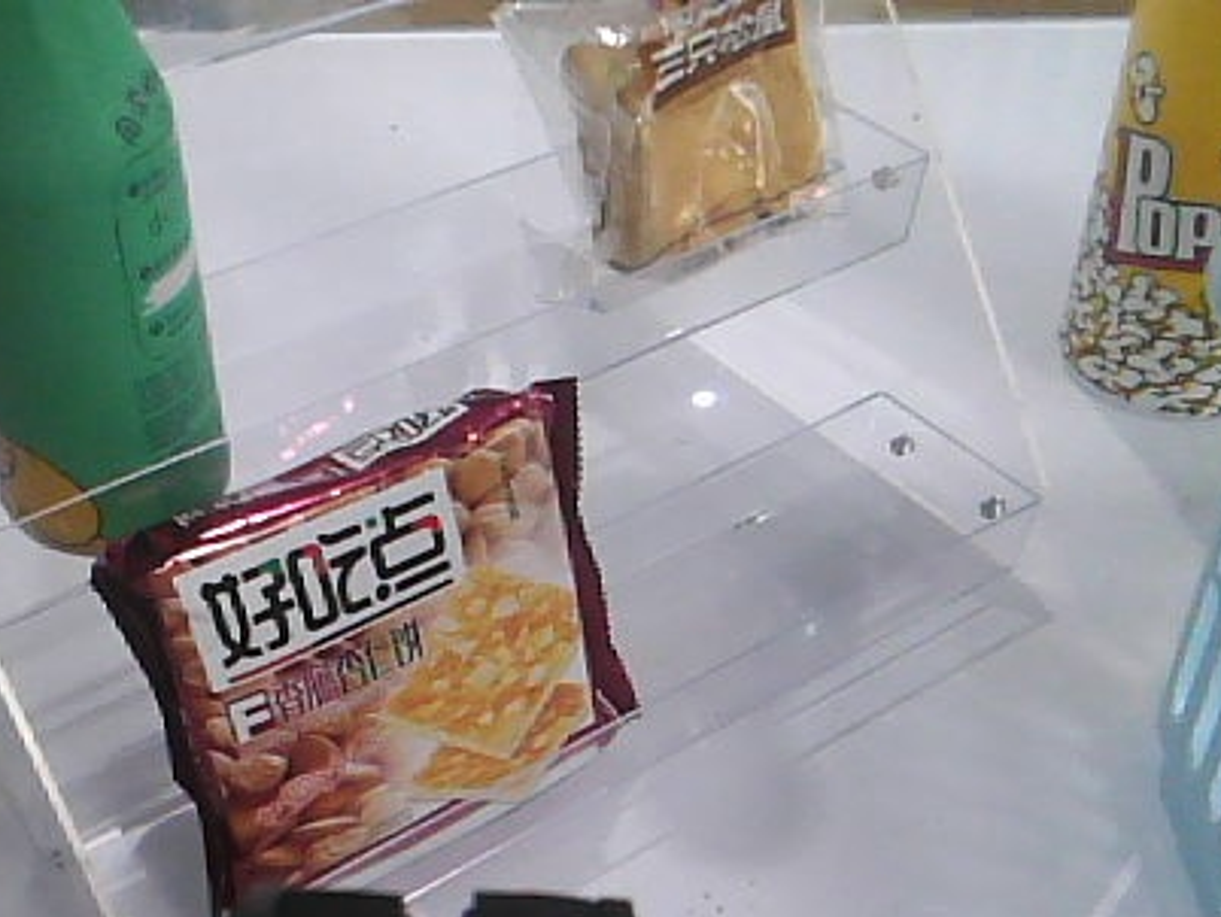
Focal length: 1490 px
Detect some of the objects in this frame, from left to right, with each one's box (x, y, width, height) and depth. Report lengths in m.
red snack packet: [94, 380, 544, 531]; 0.406 m
packaged brown bread: [501, 0, 328, 270]; 0.456 m

